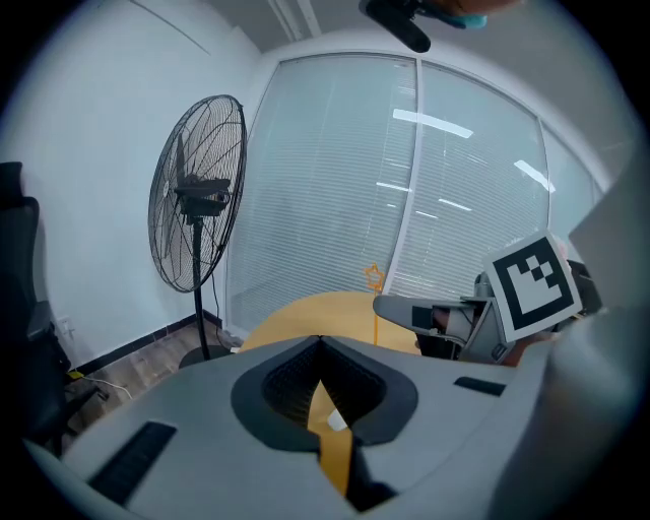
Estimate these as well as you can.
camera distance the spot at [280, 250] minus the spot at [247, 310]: -5.8 inches.
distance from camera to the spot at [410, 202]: 28.5 inches.
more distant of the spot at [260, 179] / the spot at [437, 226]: The spot at [260, 179].
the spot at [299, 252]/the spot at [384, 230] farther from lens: The spot at [299, 252].
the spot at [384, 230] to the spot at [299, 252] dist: 19.9 inches.
